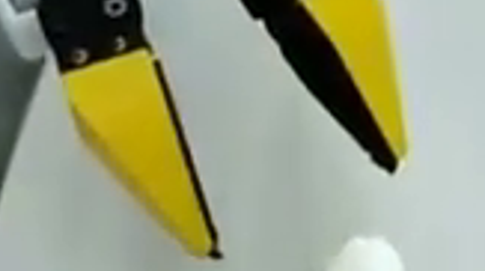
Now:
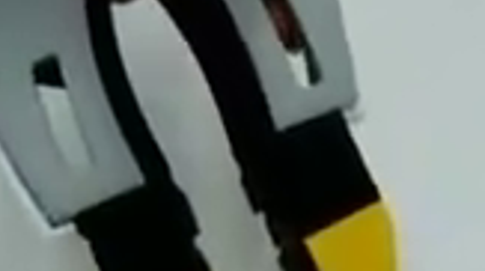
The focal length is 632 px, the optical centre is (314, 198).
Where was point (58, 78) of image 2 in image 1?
moved
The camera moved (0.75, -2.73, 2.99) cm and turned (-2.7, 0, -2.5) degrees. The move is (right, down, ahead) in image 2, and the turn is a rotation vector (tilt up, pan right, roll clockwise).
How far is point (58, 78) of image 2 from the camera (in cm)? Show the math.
Same point in image 1: it moved, so can't triangulate
Estimated depth ≈ 12.4 cm
